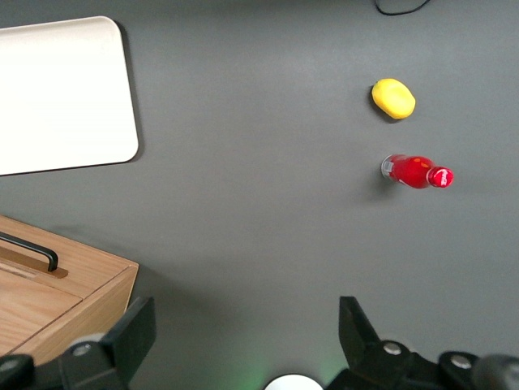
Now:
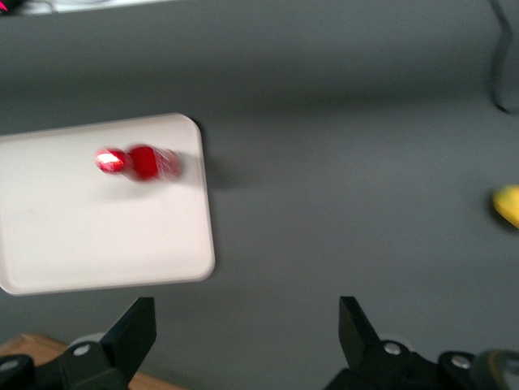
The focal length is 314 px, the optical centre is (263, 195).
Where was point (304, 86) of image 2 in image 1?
out of view
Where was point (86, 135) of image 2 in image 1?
[20, 34]
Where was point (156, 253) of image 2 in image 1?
[90, 140]
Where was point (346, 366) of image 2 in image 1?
on the gripper
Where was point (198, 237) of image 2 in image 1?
[124, 126]
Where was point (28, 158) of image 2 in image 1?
out of view
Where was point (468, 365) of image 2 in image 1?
on the gripper
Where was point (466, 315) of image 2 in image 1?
[350, 192]
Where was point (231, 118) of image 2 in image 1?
[147, 19]
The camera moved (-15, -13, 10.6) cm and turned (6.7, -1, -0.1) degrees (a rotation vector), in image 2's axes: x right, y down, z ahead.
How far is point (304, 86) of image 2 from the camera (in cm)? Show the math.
Match in image 1: out of view, so can't triangulate
Depth by eye ≈ 49.3 cm
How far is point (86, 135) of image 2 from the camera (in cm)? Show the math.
Match in image 1: (20, 34)
Lens distortion: small
Corrected for the turn = (20, 34) rotated by (-6.7, 1, 0.1) degrees = (41, 79)
Disparity in y = 79 - 135 = -56 px
Pixels from centre = 79 - 195 = -116 px
Depth = (focal length × move down - pixels from centre × move ahead) / disparity = (314 × (-13) - (-116) × 10.6) / (-56) = (-4082 - (-1229.6)) / (-56) = -2852.4 / (-56) = 50.9 cm
